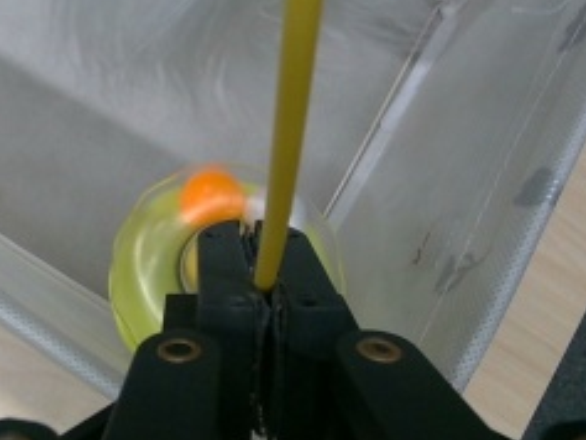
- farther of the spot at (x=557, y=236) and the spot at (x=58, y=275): The spot at (x=557, y=236).
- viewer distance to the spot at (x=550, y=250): 354 millimeters.
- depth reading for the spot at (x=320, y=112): 336 millimeters.
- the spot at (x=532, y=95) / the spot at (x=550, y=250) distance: 204 millimeters.
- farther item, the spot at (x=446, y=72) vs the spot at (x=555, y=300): The spot at (x=555, y=300).
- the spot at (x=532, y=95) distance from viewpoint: 176 millimeters.
